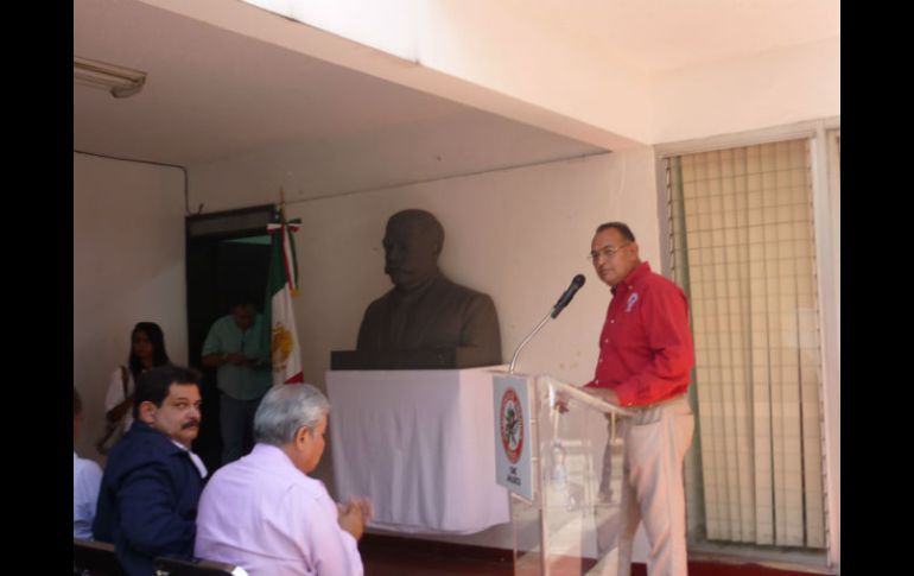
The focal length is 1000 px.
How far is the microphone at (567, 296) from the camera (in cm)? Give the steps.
Edge pixels: (583, 274), (550, 317)
Physical size across the view ~ 19.7 cm
Apparent size = sqrt((583 - 550)**2 + (317 - 274)**2) = 54 px
Depth = focal length * physical size / apparent size = 1000 * 19.7 / 54 = 364.8 cm
